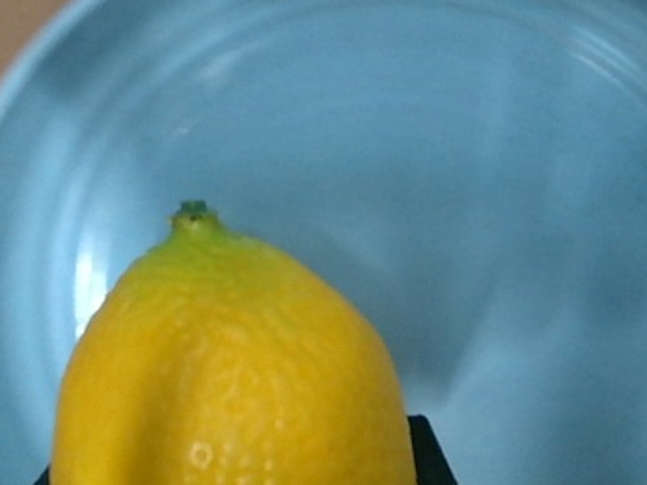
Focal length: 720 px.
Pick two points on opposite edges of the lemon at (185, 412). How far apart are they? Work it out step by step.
Actual span ≈ 5.4 cm
Endpoints: (58, 412), (403, 412)
Apparent span = 403 - 58 = 345 px
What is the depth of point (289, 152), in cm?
15.6
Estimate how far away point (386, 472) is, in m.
0.108
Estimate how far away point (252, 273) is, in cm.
11.4
